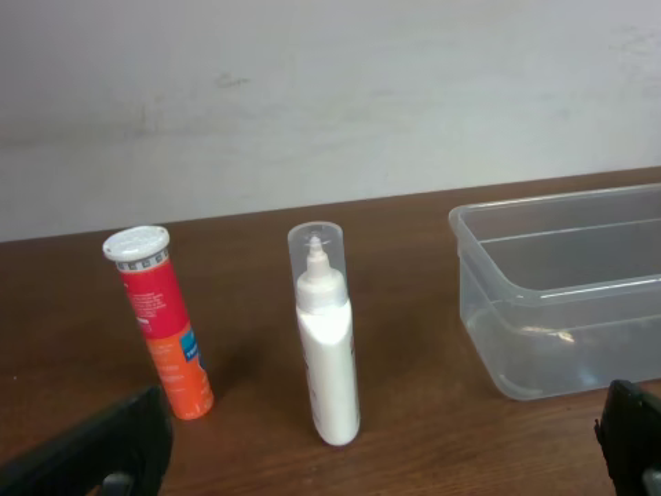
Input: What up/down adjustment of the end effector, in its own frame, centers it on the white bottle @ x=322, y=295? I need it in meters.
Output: down 0.055
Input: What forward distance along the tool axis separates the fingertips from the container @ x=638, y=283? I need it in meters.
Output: 0.161
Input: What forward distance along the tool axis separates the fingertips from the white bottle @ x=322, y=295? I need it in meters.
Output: 0.133
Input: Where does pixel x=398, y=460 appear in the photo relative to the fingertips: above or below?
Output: below
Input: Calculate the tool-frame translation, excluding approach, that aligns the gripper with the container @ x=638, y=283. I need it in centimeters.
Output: right 15.0; down 6.4
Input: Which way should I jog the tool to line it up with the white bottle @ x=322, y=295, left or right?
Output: left
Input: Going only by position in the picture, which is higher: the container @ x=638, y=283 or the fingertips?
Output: the container @ x=638, y=283
